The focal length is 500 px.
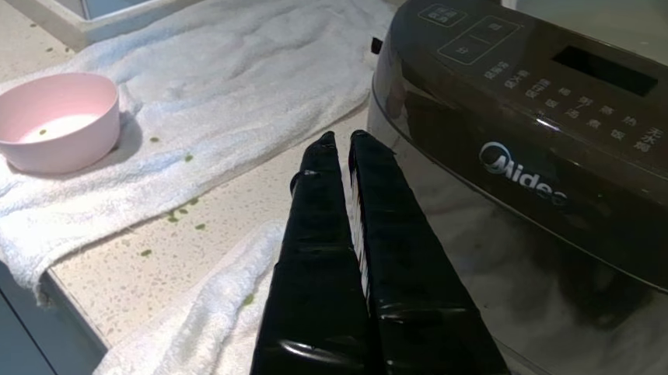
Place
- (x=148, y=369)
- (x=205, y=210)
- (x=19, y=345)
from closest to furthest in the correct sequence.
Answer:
1. (x=148, y=369)
2. (x=205, y=210)
3. (x=19, y=345)

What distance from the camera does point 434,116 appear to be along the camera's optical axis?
0.782 ft

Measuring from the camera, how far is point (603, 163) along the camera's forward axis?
0.195m

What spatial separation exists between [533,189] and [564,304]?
0.201ft

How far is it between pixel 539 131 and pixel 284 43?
1.535 ft

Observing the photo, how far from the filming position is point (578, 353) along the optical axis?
25.0 cm

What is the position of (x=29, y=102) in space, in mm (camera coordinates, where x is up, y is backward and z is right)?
(81, -460, -294)

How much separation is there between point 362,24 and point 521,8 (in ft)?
1.051

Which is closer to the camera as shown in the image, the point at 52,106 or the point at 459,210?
the point at 459,210

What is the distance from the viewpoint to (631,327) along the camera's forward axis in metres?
0.222

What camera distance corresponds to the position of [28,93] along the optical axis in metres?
0.456

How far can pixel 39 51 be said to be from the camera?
58.1 centimetres

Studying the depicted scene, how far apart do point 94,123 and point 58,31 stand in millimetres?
270

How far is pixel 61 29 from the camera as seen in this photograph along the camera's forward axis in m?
0.582

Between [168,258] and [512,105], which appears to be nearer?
[512,105]

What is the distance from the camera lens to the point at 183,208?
0.414 m

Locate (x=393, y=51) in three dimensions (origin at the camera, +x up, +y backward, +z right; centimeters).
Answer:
(7.1, -25.9, 3.0)
